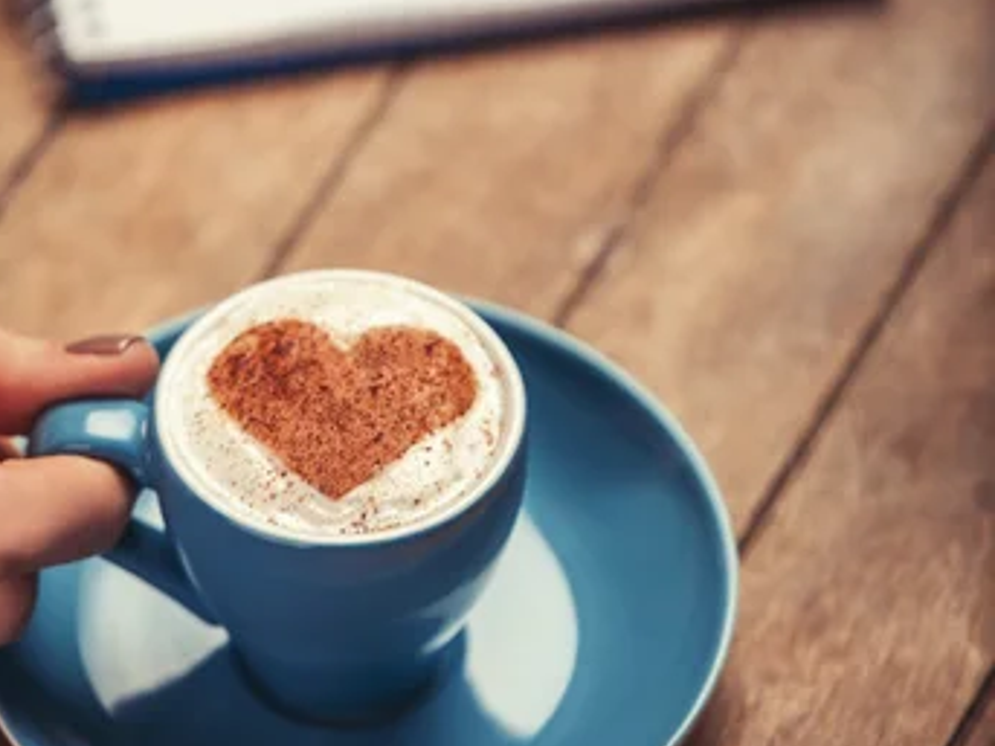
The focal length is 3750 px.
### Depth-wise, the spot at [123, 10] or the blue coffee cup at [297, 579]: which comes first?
the blue coffee cup at [297, 579]

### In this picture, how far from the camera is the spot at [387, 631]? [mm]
691 millimetres

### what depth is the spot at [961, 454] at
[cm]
79.6 centimetres

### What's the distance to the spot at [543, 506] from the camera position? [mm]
754 millimetres

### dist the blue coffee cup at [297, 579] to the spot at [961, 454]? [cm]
18.2 centimetres

